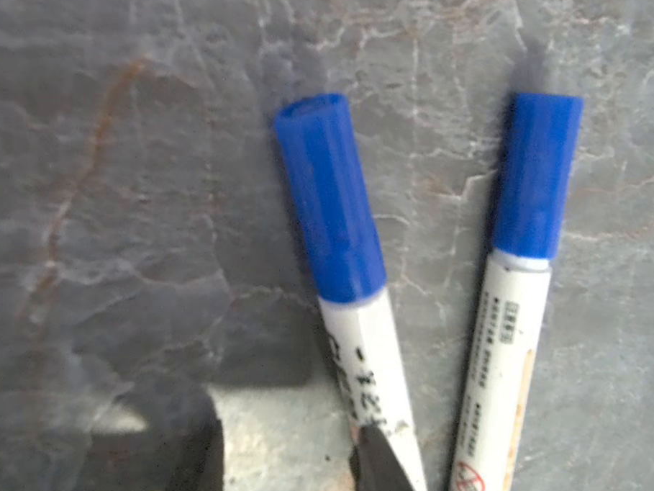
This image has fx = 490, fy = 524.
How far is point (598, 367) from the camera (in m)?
0.155
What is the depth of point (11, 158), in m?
0.072
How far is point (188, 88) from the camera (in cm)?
8.0
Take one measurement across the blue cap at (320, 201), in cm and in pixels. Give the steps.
Physical size ≈ 1.3 cm
Edges: (295, 208), (365, 191)
Size in the image = √((365 − 295)² + (208 − 191)²) = 72 px
